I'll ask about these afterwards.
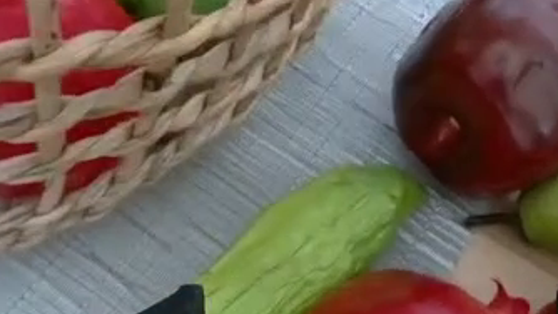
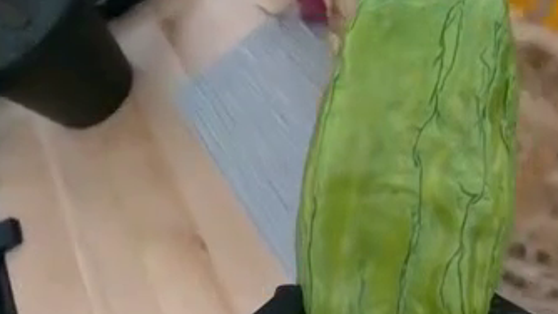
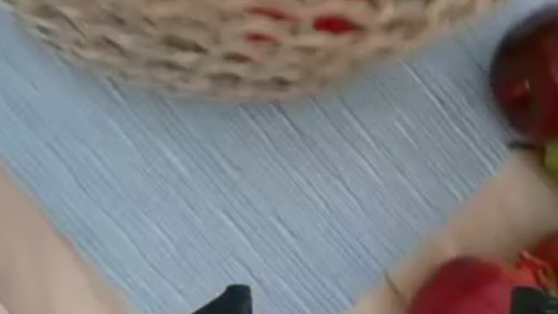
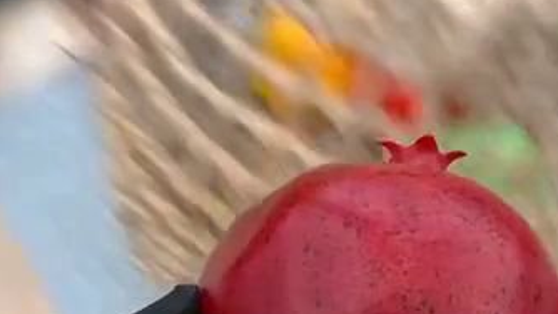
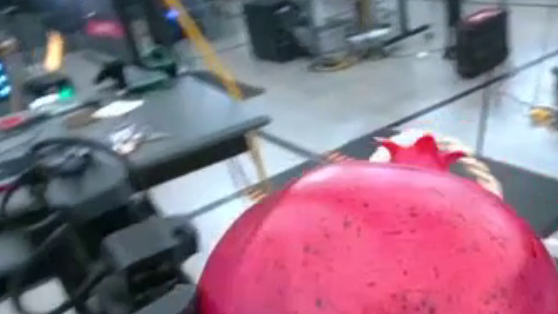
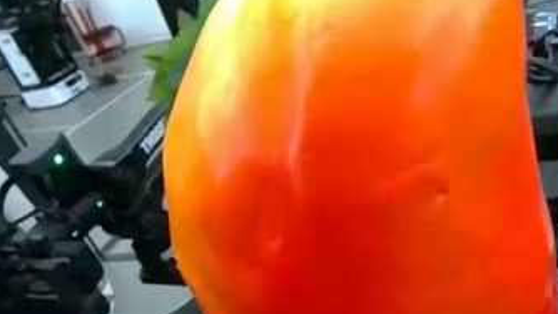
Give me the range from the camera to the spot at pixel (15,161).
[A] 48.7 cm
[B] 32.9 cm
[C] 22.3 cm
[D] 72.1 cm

D

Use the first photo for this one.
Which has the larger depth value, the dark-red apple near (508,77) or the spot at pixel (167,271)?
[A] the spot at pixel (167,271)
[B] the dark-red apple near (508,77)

A

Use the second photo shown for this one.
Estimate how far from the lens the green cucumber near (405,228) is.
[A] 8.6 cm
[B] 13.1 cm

A

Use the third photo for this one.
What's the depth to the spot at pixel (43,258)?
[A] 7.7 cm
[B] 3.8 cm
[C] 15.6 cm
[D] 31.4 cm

D

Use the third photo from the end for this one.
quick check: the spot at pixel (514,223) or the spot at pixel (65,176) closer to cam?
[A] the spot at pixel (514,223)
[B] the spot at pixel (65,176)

A

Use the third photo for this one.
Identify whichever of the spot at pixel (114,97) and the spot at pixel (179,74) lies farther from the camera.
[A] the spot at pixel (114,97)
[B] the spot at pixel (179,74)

A

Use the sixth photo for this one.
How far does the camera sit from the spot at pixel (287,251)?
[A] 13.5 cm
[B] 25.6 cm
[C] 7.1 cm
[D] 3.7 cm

C

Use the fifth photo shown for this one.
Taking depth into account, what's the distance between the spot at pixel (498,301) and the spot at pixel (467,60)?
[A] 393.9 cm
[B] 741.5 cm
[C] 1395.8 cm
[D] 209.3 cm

A

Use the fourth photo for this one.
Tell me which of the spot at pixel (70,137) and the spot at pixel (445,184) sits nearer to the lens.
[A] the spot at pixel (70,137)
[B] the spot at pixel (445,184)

B

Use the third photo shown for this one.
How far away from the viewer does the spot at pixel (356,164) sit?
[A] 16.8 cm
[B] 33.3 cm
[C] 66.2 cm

B

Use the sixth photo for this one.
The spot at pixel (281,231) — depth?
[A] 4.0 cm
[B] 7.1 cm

B

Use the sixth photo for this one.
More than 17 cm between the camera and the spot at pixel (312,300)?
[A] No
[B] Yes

A

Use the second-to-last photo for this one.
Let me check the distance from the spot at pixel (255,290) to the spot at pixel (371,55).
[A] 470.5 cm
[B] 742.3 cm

A

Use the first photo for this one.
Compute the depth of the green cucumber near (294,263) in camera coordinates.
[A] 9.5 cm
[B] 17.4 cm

B

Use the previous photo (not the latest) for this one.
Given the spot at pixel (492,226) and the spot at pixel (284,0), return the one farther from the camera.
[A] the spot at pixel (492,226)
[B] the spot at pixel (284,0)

B

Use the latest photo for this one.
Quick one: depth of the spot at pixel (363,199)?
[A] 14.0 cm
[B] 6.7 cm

B

